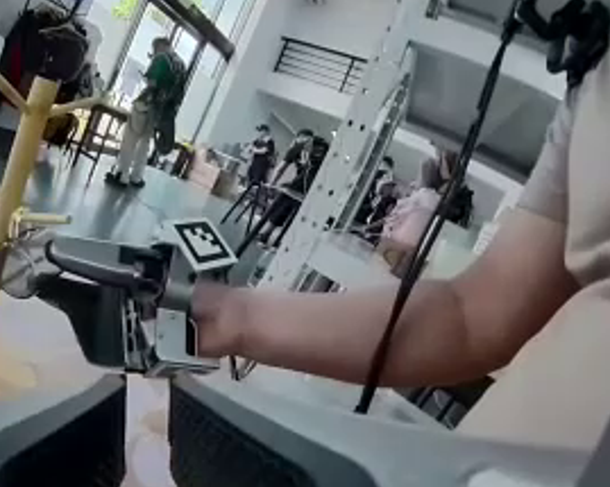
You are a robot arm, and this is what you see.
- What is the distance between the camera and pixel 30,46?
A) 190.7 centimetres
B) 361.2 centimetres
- A)
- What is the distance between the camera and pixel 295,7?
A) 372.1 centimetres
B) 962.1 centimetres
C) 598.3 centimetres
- C)
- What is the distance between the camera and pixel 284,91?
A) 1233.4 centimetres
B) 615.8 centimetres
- B)
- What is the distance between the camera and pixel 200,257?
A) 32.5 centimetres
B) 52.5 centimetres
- A)
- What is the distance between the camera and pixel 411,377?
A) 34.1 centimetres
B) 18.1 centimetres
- A)
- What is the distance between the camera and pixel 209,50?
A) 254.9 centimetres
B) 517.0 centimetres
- B)
